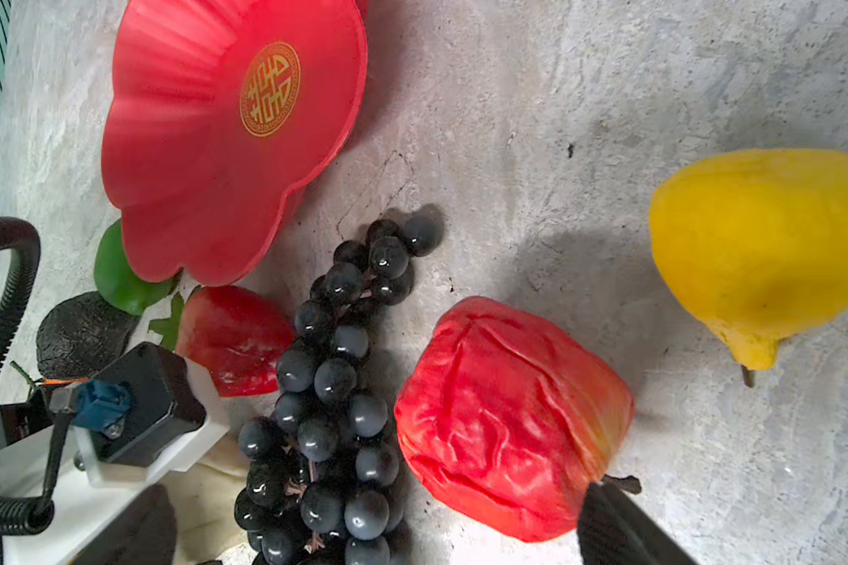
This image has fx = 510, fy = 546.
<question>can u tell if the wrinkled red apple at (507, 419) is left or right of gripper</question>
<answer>right</answer>
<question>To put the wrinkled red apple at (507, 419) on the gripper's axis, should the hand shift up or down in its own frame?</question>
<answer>down</answer>
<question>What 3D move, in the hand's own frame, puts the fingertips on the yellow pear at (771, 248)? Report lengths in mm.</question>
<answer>97 to the right, 28 up, 44 forward</answer>
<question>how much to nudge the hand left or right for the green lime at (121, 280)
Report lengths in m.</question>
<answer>0.170 to the left</answer>
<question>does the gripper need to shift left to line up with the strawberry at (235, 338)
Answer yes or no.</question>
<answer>Yes.</answer>
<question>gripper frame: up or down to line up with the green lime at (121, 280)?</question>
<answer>down</answer>
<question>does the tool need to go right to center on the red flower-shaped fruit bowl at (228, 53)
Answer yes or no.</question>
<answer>No.</answer>
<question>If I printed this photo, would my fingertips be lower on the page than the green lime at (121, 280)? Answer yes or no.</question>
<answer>Yes.</answer>
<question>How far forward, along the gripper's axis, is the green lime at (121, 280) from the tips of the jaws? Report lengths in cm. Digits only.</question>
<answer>23.2</answer>
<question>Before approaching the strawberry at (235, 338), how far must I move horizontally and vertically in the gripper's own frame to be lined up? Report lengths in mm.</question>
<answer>71 to the left, 83 down</answer>
